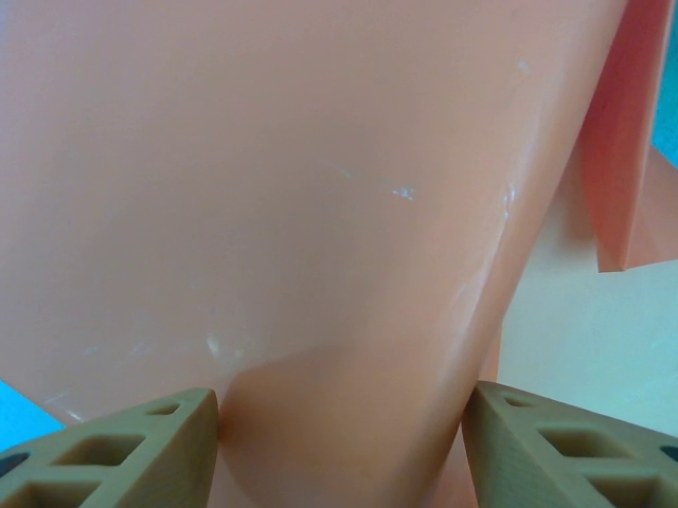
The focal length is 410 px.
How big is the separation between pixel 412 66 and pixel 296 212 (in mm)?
40

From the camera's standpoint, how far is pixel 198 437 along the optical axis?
0.081m

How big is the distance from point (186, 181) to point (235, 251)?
2.3 centimetres

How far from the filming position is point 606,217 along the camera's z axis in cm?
12.1

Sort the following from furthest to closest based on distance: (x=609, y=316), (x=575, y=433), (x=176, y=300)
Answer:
(x=609, y=316)
(x=176, y=300)
(x=575, y=433)

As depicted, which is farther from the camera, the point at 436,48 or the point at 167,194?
the point at 167,194

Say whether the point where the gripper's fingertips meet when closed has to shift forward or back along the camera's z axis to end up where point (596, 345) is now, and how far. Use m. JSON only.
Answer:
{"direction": "forward", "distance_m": 0.036}

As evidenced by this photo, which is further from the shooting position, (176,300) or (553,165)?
(176,300)

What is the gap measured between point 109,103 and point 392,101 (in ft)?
0.263

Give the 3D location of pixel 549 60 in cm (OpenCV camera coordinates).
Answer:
(4.1, -3.6, 7.8)

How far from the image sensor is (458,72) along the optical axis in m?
0.083

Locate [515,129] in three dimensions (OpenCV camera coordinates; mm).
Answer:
(35, -24, 79)

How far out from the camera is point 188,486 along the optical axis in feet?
0.250

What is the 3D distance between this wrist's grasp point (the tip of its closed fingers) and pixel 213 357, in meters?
0.031

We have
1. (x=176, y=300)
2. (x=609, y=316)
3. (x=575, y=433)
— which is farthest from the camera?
(x=609, y=316)

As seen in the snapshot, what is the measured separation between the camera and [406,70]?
0.086 metres

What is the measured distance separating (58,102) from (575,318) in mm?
172

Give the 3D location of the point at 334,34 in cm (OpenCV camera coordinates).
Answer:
(0.0, -4.8, 9.1)

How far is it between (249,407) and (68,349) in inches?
2.24

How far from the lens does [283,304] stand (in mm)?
92

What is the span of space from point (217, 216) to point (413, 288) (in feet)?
0.164

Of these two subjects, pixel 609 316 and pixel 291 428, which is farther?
pixel 609 316

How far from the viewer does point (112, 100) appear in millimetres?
113

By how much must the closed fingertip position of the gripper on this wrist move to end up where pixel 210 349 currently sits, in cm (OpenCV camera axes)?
(-3.0, -1.1, 0.4)

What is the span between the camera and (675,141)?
124mm

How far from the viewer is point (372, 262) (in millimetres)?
86

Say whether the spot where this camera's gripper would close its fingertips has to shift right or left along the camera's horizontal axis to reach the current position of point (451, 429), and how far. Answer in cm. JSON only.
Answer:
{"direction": "right", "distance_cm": 2.3}
